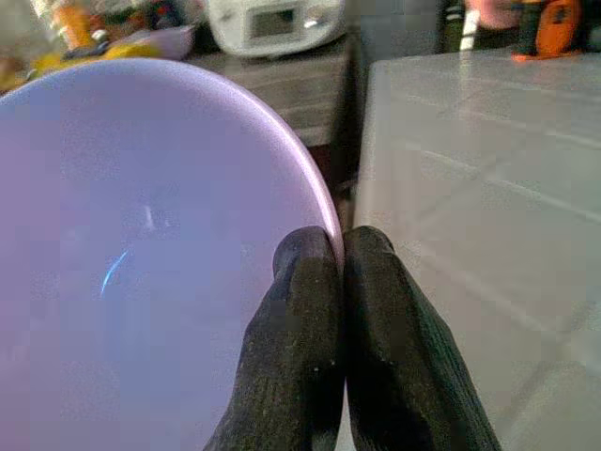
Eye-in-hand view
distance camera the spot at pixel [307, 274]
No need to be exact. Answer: The camera is 0.07 m from the spot at pixel [307, 274].
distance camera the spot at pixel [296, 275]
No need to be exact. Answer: The camera is 0.07 m from the spot at pixel [296, 275].
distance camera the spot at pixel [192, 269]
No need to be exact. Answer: The camera is 0.14 m from the spot at pixel [192, 269].
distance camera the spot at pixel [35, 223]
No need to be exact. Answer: The camera is 0.13 m from the spot at pixel [35, 223].
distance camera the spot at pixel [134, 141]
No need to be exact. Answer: The camera is 0.13 m from the spot at pixel [134, 141].
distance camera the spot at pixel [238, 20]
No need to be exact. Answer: The camera is 0.81 m from the spot at pixel [238, 20].
